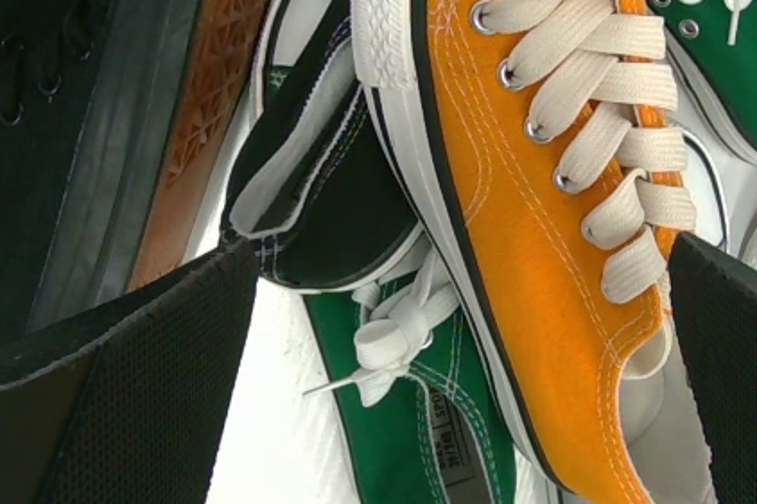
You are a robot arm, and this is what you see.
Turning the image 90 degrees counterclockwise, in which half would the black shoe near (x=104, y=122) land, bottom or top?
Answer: Bottom.
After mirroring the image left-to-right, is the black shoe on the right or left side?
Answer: Right.
